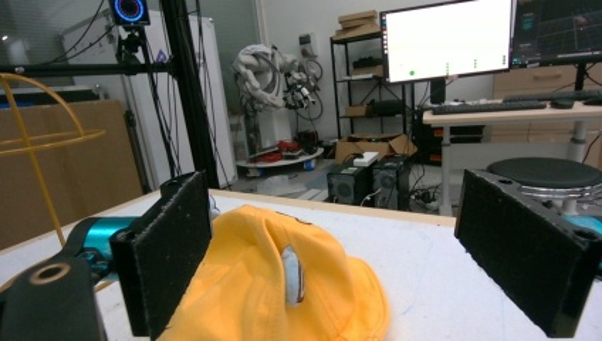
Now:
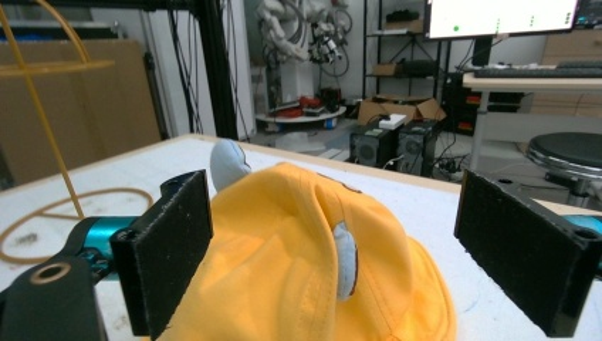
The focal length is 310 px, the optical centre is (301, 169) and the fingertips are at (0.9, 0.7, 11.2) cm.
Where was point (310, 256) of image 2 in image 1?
[265, 274]
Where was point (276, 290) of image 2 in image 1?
[240, 301]
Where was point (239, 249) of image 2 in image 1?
[212, 274]
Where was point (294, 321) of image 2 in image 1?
[253, 322]
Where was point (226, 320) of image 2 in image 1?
[203, 327]
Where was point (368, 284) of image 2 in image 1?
[317, 296]
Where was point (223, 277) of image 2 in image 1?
[200, 296]
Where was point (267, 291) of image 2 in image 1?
[234, 303]
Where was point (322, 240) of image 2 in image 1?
[273, 261]
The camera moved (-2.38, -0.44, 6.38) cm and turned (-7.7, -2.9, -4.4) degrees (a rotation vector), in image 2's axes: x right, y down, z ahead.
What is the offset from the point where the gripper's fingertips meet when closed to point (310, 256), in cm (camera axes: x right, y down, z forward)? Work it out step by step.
Same point in image 1: (265, 274)
Lens distortion: small
Corrected for the turn = (265, 274) rotated by (7.7, 2.9, 4.4) degrees = (276, 227)
Parallax in x = 276 − 310 = -34 px
Pixels from centre = 276 − 301 = -25 px
Depth = (focal length × move right − pixels from centre × move ahead) / parallax = (310 × (-2.38) − (-25) × 6.38) / (-34) = (-737.8 − (-159.5)) / (-34) = -578.3 / (-34) = 17.0 cm
Right of the camera = (x − centre x) × depth / focal length = (310 − 301) × 17.0 / 310 = 0.5 cm
Down from the camera = (y − centre y) × depth / focal length = (256 − 169) × 17.0 / 310 = 4.8 cm
Offset = (right, down, depth) − fingertips = (0.5, 4.8, 17.0) − (0.9, 0.7, 11.2) = (-0.4, 4.1, 5.8) cm
If I closed now, would that point be between the fingertips? no
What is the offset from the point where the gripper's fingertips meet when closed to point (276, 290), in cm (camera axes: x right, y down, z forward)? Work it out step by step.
Same point in image 1: (240, 301)
Lens distortion: small
Corrected for the turn = (240, 301) rotated by (7.7, 2.9, 4.4) degrees = (251, 249)
Parallax in y = 249 − 290 = -41 px
Pixels from centre = 249 − 169 = 80 px
Depth = (focal length × move down − pixels from centre × move ahead) / parallax = (310 × (-0.44) − 80 × 6.38) / (-41) = (-136.4 − 510.4) / (-41) = -646.8 / (-41) = 15.8 cm
Right of the camera = (x − centre x) × depth / focal length = (276 − 301) × 15.8 / 310 = -1.3 cm
Down from the camera = (y − centre y) × depth / focal length = (290 − 169) × 15.8 / 310 = 6.2 cm
Offset = (right, down, depth) − fingertips = (-1.3, 6.2, 15.8) − (0.9, 0.7, 11.2) = (-2.2, 5.5, 4.6) cm
If I closed now, would that point be between the fingertips? no
